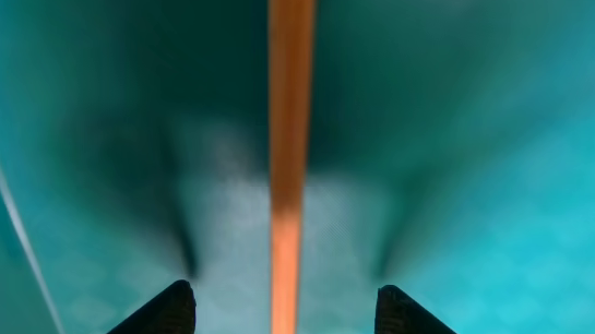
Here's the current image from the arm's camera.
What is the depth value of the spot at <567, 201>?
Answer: 3.5 inches.
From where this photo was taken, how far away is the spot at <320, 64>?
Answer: 2.8 inches.
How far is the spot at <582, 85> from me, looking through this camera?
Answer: 2.9 inches.
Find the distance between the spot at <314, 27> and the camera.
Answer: 2.6 inches.
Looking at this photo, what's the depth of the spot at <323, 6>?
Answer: 2.6 inches.
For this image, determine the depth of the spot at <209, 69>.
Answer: 2.8 inches.
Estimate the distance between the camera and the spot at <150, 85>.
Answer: 2.8 inches.
